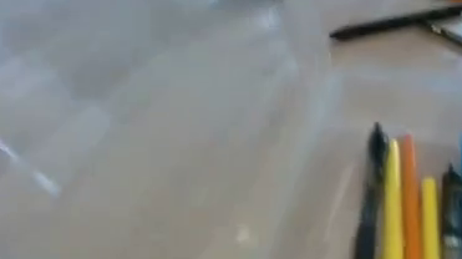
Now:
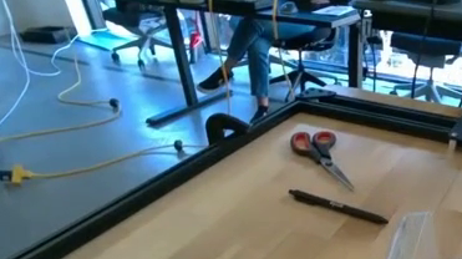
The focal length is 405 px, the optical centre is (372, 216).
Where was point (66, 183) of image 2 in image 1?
out of view
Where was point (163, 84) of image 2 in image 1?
out of view
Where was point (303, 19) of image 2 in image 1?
out of view
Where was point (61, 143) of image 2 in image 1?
out of view
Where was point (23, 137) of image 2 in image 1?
out of view
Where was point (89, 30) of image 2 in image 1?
out of view
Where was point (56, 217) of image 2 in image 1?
out of view
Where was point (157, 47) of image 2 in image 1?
out of view
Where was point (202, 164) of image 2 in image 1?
out of view
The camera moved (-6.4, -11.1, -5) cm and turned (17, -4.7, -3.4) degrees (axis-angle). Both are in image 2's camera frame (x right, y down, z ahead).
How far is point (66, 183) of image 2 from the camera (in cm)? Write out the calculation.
In image 1: out of view, so can't triangulate
Estimated depth ≈ 244.4 cm
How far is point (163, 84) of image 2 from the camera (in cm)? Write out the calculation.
In image 1: out of view, so can't triangulate
Estimated depth ≈ 403.5 cm
